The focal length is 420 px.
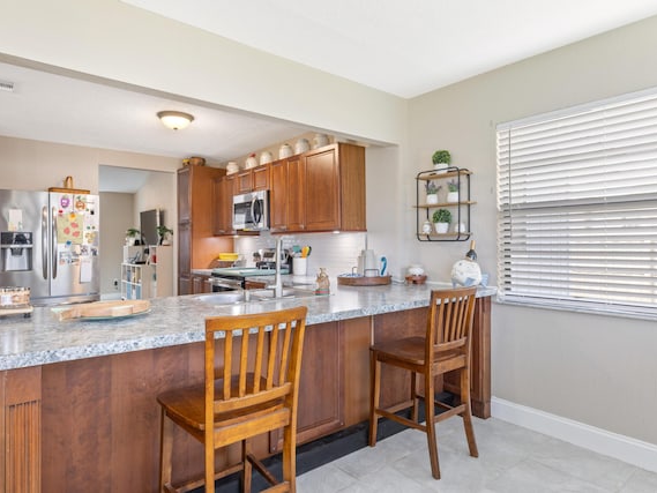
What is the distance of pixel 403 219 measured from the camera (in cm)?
357

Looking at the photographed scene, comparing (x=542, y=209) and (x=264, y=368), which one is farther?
(x=542, y=209)

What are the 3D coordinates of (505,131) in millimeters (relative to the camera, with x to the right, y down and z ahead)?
(1246, -814, 2934)

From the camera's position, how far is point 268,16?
2.25m

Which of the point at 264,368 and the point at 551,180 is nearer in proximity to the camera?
the point at 264,368

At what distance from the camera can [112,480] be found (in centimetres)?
170

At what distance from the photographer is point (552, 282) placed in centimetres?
271

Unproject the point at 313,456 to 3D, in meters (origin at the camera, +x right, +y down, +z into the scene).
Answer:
(-0.08, 1.14, 2.27)

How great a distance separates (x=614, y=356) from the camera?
2.44 m

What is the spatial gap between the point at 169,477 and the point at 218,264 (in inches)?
164

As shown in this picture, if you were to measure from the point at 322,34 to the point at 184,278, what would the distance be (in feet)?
13.3

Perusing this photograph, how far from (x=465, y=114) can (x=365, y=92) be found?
0.79 m

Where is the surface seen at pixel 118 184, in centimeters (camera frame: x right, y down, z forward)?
(-393, -116, 781)

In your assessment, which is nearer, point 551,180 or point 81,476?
point 81,476

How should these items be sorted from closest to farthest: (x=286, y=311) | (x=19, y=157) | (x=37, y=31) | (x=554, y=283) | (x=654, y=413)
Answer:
(x=286, y=311) → (x=37, y=31) → (x=654, y=413) → (x=554, y=283) → (x=19, y=157)

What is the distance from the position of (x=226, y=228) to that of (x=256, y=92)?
9.95ft

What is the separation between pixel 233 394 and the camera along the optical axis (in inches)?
63.0

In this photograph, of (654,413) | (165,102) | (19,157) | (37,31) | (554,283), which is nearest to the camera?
(37,31)

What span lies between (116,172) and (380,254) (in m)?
4.98

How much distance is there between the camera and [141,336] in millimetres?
1542

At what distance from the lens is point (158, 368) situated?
1.82 meters

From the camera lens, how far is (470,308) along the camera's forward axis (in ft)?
7.79

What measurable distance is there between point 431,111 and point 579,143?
119 cm
